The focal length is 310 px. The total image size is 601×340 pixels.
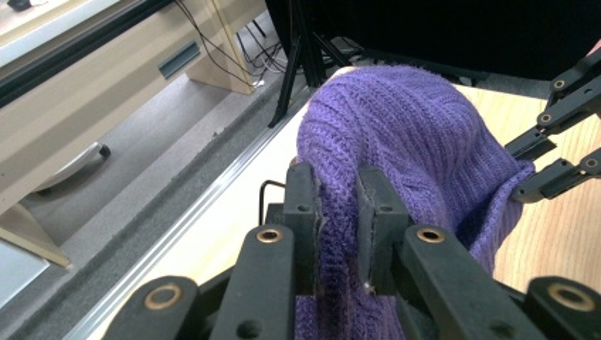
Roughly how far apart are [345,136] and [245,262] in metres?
0.061

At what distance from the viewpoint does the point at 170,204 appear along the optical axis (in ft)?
4.239

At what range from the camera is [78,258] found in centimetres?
122.3

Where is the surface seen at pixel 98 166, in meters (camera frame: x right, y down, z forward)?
(-1.043, -0.020, 1.574)

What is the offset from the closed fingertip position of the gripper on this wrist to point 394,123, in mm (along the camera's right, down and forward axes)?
(29, -26, 12)

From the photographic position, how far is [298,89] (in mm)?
1650

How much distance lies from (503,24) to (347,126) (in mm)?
1301

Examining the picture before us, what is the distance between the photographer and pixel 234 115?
5.182 ft

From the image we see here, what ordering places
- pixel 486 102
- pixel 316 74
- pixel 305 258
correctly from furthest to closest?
1. pixel 316 74
2. pixel 486 102
3. pixel 305 258

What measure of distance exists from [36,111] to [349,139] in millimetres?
1259

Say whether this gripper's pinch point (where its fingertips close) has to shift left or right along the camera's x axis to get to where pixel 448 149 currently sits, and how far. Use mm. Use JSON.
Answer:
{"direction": "right", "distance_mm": 60}

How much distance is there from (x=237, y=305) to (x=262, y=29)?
7.638 ft

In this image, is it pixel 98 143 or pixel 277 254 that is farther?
pixel 98 143

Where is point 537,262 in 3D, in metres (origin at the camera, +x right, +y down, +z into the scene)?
(0.238, 0.093, 0.306)

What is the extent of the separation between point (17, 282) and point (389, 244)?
1.509 m

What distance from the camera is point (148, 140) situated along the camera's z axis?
5.300 feet

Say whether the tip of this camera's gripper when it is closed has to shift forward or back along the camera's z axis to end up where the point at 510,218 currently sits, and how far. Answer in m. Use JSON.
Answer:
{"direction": "forward", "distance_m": 0.090}

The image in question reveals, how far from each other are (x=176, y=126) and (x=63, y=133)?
23.61 inches

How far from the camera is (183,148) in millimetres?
1507

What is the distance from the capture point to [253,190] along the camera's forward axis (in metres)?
0.456

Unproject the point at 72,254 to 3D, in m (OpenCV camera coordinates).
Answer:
(-0.930, 0.343, 1.244)

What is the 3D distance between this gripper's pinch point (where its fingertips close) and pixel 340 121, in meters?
0.026

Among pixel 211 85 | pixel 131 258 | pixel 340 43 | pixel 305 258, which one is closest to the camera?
pixel 305 258

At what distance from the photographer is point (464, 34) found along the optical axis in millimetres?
1199

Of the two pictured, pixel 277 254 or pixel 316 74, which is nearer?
pixel 277 254

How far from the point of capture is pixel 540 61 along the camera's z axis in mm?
1096

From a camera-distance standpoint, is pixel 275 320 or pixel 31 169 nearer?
pixel 275 320
